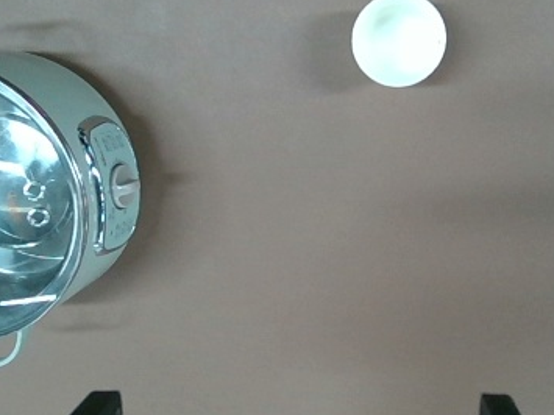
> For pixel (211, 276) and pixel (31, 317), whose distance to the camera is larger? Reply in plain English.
Pixel (211, 276) is further.
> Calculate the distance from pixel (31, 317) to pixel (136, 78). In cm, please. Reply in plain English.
Somewhere around 24.3 cm.
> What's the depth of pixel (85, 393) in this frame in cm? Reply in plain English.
Looks like 70.7 cm.
